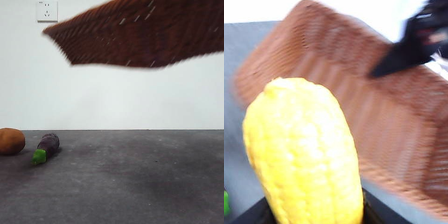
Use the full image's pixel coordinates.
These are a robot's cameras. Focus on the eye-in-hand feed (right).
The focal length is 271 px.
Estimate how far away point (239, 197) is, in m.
0.434
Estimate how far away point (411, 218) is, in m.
0.466
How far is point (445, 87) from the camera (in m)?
0.398
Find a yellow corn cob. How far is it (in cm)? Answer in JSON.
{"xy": [306, 178], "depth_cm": 8.7}
